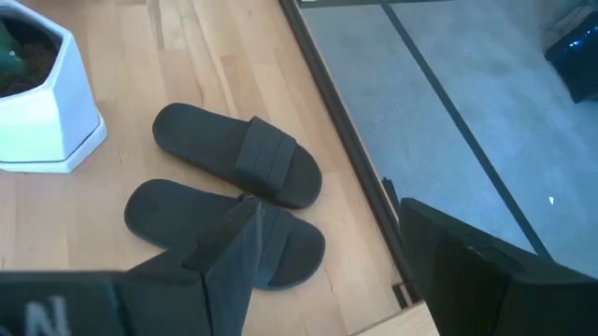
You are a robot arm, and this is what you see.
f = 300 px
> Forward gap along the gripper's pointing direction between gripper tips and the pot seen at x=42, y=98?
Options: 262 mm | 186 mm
186 mm
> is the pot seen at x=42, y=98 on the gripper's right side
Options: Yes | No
No
